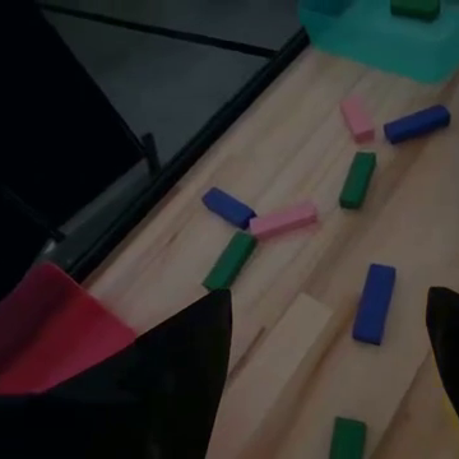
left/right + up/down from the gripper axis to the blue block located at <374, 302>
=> Right by 6.6 centimetres / down by 13.8 centimetres.
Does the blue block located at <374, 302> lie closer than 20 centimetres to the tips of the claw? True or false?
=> False.
